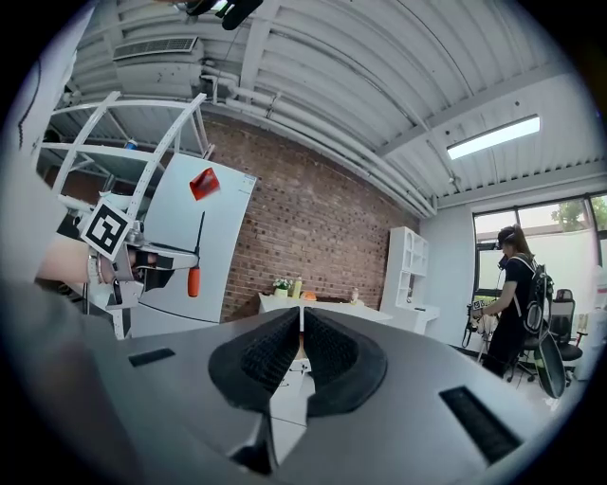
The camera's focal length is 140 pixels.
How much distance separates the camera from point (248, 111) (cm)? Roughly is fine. About 114 cm
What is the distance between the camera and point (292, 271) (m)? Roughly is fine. About 1.46 m
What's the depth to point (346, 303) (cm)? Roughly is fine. About 154 cm
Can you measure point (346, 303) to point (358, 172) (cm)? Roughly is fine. About 182 cm
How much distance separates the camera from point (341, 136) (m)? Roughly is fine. About 1.35 m
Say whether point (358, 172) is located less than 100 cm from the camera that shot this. No
